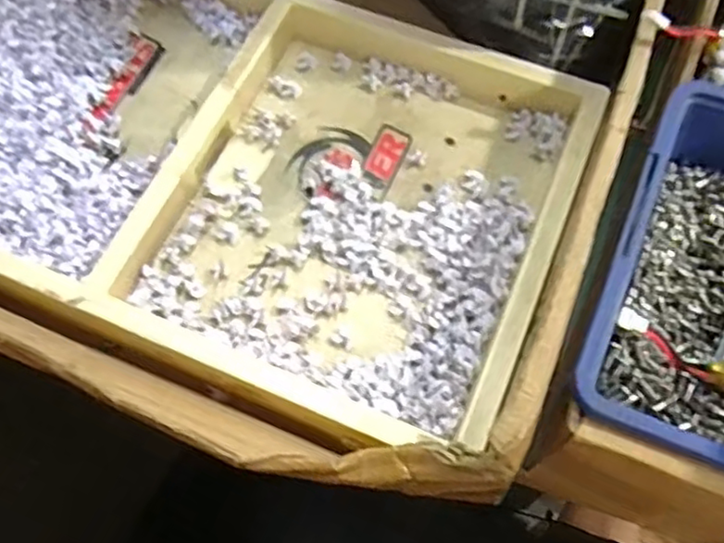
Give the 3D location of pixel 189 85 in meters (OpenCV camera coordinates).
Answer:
(-0.088, -0.093, 0.329)

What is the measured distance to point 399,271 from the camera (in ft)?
0.91

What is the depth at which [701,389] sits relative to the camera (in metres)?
0.23

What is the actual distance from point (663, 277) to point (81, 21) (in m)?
0.30

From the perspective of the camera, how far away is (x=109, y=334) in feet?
0.80

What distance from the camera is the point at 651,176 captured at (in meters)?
0.24

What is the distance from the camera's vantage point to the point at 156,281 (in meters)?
0.27

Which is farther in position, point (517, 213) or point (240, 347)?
point (517, 213)

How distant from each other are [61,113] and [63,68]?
27 mm

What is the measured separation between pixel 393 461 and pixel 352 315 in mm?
71

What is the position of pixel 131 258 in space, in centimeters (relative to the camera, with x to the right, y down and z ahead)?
(-9.5, -0.5, 26.0)

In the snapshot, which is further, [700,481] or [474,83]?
[474,83]

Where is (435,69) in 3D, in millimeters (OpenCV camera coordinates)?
(35, -98, 330)

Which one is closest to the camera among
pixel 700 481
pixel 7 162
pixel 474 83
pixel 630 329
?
pixel 700 481

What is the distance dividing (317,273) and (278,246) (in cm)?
2.2

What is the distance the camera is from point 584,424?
0.683 ft

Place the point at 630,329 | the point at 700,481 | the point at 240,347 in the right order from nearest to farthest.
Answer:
the point at 700,481, the point at 630,329, the point at 240,347

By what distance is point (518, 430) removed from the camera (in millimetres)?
207

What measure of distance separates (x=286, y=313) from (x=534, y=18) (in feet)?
0.58

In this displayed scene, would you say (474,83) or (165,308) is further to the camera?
(474,83)

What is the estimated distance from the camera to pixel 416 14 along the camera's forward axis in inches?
15.27

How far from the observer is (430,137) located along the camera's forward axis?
318 mm

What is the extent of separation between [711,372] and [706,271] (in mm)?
44
